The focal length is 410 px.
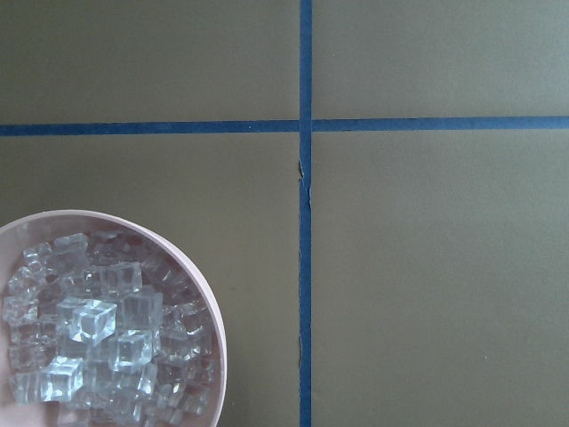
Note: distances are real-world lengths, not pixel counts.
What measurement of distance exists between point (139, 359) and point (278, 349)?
11.6 centimetres

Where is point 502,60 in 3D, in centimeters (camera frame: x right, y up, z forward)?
(17.9, 12.5, 33.9)

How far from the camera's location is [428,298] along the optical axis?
13.71 inches

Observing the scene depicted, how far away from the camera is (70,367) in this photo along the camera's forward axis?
0.307 metres

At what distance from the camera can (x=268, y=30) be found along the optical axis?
350mm

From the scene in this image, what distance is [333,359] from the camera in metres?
0.354

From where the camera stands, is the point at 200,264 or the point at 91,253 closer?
the point at 91,253

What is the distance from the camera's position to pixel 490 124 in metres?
0.341

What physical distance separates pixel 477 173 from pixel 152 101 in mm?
284

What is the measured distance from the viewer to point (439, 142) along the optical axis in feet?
1.128

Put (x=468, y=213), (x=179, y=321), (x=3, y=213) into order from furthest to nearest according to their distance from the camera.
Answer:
1. (x=3, y=213)
2. (x=468, y=213)
3. (x=179, y=321)

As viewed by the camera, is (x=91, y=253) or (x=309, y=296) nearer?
(x=91, y=253)

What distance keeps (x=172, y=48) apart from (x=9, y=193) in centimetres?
19.6

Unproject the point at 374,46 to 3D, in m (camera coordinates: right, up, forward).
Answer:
(0.075, 0.139, 0.345)

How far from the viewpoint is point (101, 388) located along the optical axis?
30.9 cm

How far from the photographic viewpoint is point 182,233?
1.176 feet

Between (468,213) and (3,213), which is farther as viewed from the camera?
(3,213)

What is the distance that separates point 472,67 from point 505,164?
0.085 m

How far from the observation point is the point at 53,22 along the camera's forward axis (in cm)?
36.0

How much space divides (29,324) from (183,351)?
0.415 ft

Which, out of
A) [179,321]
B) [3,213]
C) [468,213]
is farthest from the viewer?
[3,213]

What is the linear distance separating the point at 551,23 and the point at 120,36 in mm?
363

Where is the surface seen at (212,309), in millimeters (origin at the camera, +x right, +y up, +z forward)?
(-47, -62, 262)
